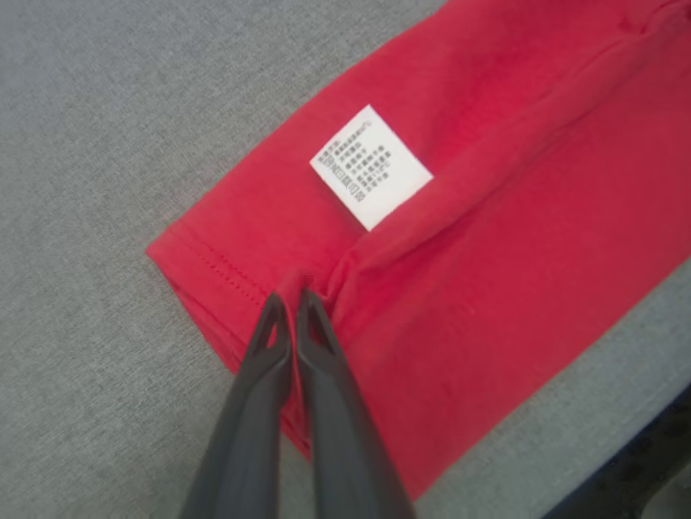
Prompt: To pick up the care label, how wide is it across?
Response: Measured across, the care label comes to 2.7 cm.

